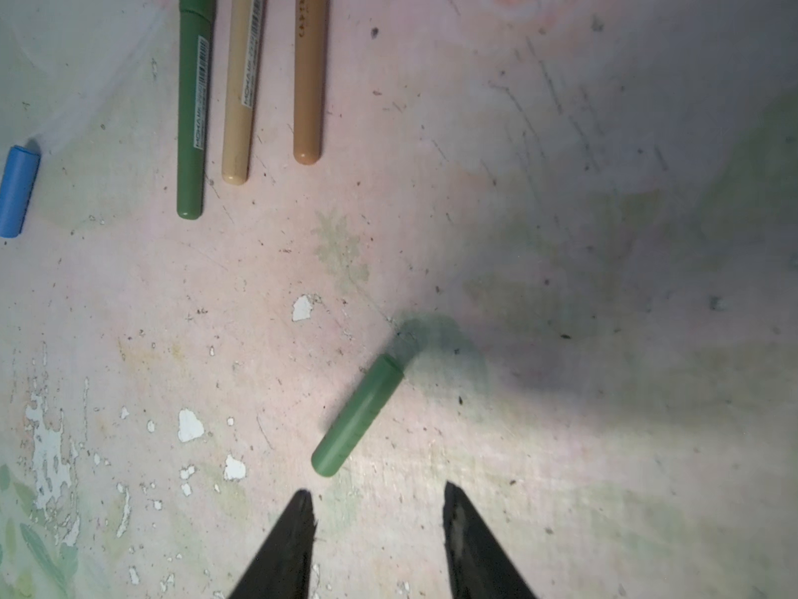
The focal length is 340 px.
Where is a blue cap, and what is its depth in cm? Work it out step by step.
Pixel: (22, 165)
Endpoints: (2, 237), (26, 149)
Apparent size = √((26 − 2)² + (237 − 149)²) = 91 px
True size ≈ 5.7 cm
Distance = focal length × true size / apparent size = 340 × 5.7 / 91 = 21.3 cm
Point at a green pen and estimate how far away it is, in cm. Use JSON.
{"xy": [191, 103], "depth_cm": 15.2}
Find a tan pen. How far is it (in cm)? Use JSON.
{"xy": [248, 21], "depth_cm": 13.7}
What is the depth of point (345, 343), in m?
0.148
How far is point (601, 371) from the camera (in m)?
0.115
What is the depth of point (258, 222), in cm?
15.7
